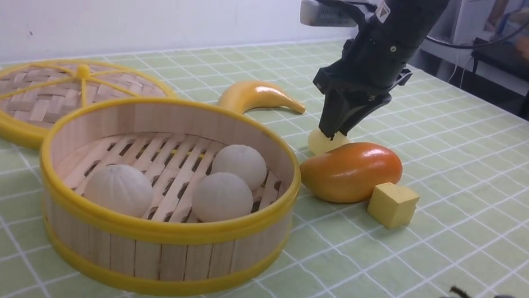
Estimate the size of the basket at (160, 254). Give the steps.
Physical size ≈ 19.9 cm
Edge pixels: (43, 196), (296, 196)
Size in the image = 296 - 43 = 253 px
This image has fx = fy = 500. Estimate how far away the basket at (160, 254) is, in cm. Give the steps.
Distance from the camera = focal length * physical size / size in the image = 500 * 19.9 / 253 = 39.3 cm
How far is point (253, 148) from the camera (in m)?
0.53
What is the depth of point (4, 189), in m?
0.46
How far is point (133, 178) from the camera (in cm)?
40.4
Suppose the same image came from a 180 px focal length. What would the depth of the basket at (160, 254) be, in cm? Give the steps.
Distance from the camera = focal length * physical size / size in the image = 180 * 19.9 / 253 = 14.2 cm
